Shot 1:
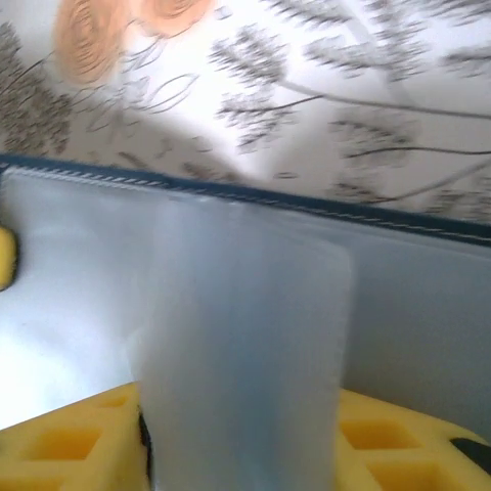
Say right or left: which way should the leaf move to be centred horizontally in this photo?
right
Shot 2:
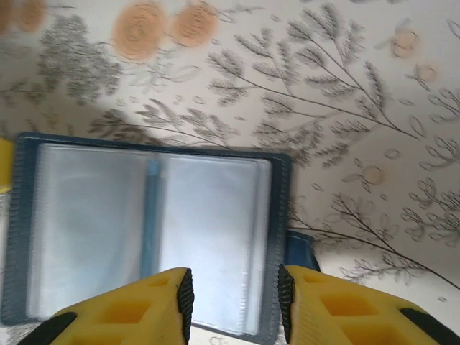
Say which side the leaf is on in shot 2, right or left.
right
